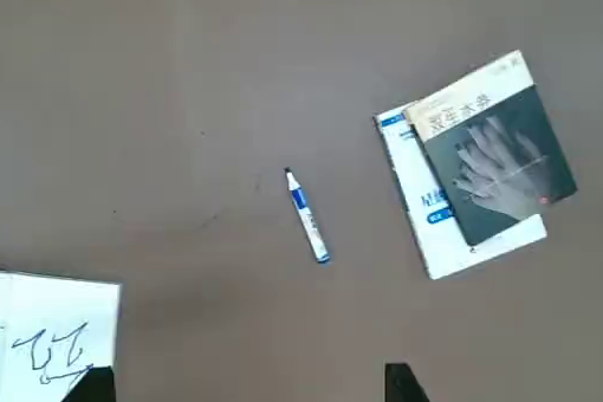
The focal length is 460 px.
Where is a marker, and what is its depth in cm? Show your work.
Location: (299, 201)
Edges: (286, 167), (324, 262)
Size in the image = √((324 − 286)² + (262 − 167)²) = 102 px
Physical size ≈ 13.7 cm
Depth = focal length × physical size ÷ size in the image = 460 × 13.7 ÷ 102 = 61.8 cm
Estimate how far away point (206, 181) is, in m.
0.609
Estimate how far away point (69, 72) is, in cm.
58.7
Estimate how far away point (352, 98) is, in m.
0.611
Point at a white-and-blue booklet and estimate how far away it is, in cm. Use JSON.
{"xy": [447, 254], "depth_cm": 62.6}
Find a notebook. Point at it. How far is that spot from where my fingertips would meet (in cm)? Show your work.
Where the fingertips would meet: pixel (254, 367), depth ≈ 15.6 cm
Notebook: pixel (484, 128), depth ≈ 59.4 cm
Ahead = object depth − fingertip depth = 59.4 − 15.6 = 43.8 cm
Right of the fingertips ≈ 27.5 cm
Down from the fingertips ≈ -15.7 cm
Distance = √(ahead² + right² + down²) = √(43.8² + 27.5² + (-15.7)²) = 54.0 cm
